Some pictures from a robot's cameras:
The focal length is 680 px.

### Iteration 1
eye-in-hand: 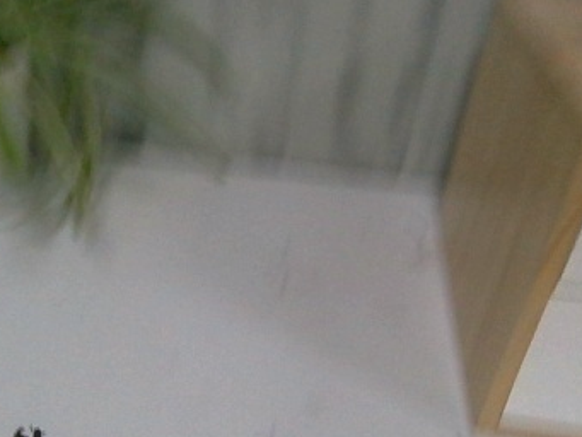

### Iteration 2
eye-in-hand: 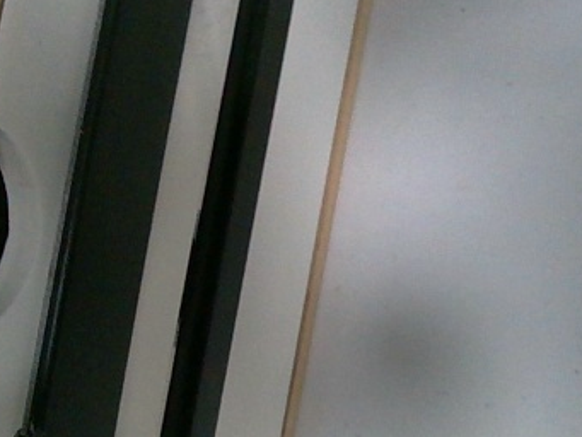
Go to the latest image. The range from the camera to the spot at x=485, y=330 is 27.3 cm.

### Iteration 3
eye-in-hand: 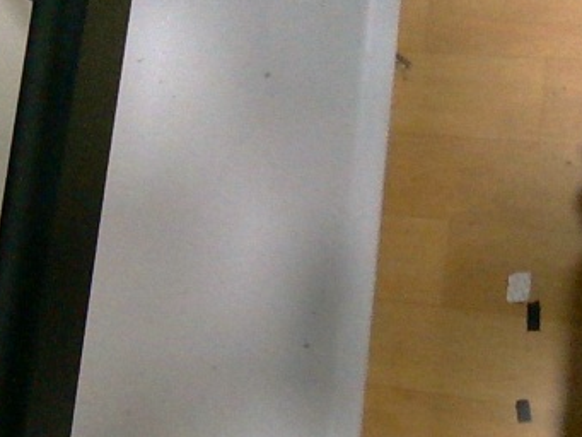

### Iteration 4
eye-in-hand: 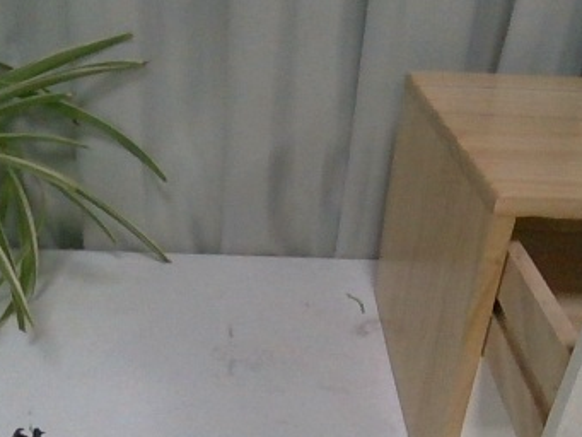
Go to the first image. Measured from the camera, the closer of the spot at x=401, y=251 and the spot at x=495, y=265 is the spot at x=495, y=265.
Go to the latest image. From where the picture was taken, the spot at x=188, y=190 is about 68.4 cm away.
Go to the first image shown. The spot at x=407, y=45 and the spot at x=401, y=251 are 18.3 cm apart.
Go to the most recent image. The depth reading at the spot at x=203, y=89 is 63.7 cm.
